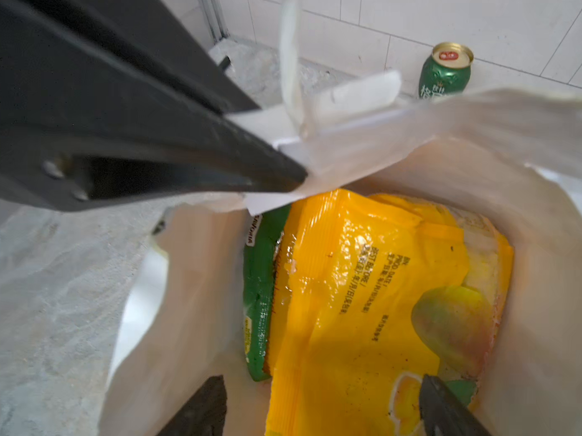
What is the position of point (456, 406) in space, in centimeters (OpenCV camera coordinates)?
(4.4, 4.8, 6.9)

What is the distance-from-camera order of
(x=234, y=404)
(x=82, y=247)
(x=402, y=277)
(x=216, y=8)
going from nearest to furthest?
(x=402, y=277) → (x=234, y=404) → (x=82, y=247) → (x=216, y=8)

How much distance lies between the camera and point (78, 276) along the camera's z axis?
39.7 cm

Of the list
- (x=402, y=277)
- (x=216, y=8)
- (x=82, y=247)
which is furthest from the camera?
(x=216, y=8)

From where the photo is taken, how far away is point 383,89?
0.069m

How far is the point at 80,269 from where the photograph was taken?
40.2 cm

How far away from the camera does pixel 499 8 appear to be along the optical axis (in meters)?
0.367

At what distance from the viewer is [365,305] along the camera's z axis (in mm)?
144

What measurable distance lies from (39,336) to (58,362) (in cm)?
4.4

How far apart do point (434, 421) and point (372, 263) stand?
75 mm

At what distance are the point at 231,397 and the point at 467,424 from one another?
0.535 ft

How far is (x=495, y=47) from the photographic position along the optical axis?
0.397m

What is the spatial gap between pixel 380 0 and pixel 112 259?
1.770ft

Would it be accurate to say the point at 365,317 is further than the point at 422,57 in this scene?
No

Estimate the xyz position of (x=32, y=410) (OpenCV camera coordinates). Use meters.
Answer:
(-0.274, 0.193, 0.321)

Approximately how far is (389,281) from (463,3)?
44.7cm

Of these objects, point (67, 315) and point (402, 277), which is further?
point (67, 315)

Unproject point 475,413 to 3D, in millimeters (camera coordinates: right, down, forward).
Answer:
(120, 119, 164)

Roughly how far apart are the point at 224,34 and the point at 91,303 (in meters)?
0.596

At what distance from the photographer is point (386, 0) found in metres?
0.446

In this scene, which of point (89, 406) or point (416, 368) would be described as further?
point (89, 406)

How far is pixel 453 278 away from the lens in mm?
142

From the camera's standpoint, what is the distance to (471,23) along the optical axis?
397 mm
